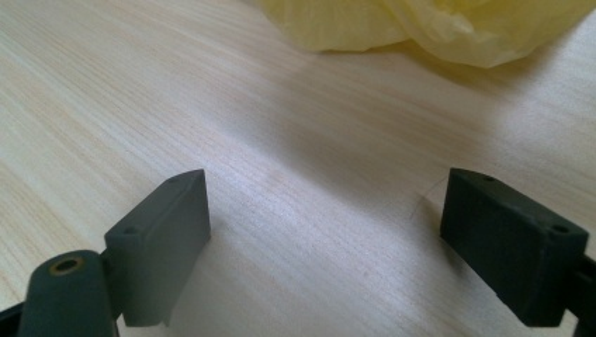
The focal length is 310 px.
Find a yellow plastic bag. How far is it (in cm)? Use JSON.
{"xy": [481, 32], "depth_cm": 12.3}
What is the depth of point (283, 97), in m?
0.13
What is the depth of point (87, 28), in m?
0.15
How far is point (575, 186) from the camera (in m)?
0.11
